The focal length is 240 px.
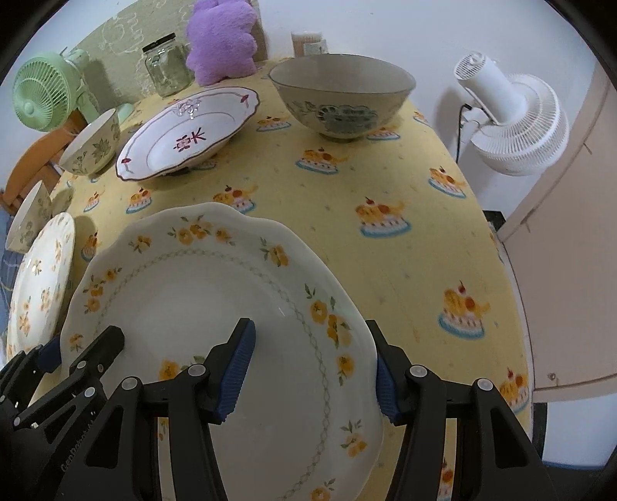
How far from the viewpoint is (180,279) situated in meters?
0.134

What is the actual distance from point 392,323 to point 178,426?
0.120 meters

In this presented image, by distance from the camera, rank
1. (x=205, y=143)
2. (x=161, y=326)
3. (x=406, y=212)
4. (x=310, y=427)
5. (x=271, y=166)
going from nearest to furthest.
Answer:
(x=310, y=427) < (x=161, y=326) < (x=406, y=212) < (x=271, y=166) < (x=205, y=143)

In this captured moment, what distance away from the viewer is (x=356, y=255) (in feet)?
0.494

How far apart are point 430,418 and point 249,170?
20.9 cm

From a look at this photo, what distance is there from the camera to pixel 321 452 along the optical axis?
8.8 cm

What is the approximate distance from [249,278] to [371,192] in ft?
0.371

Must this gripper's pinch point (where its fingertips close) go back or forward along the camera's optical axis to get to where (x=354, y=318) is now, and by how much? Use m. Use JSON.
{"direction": "back", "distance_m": 0.033}

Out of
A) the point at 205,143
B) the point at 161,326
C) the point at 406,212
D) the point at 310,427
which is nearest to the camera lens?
the point at 310,427

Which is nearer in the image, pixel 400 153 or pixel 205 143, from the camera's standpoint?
pixel 400 153

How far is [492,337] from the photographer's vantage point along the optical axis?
0.118 meters

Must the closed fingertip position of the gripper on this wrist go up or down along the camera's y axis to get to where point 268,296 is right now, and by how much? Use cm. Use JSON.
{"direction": "up", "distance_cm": 2.0}

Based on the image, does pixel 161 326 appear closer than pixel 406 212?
Yes

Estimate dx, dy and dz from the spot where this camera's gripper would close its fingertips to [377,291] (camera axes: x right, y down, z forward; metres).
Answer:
(0.042, -0.020, 0.010)

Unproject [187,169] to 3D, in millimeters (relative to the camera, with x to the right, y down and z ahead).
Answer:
(-120, -96, 206)

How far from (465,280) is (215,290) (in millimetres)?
162

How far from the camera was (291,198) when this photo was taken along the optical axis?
0.175 metres

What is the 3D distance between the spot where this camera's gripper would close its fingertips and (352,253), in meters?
0.056

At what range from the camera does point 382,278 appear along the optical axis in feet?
0.468

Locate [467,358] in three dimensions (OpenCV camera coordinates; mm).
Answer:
(101, 59, 115)

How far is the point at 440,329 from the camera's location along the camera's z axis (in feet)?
0.411

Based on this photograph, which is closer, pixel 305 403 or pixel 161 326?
pixel 305 403

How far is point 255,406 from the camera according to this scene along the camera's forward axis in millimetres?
108

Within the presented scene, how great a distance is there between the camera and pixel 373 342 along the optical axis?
9.1cm

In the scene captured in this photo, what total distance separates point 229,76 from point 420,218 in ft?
1.365

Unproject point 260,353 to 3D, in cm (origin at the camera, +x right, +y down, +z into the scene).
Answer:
(-2.5, 4.7, 11.8)

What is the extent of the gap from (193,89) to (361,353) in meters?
0.505
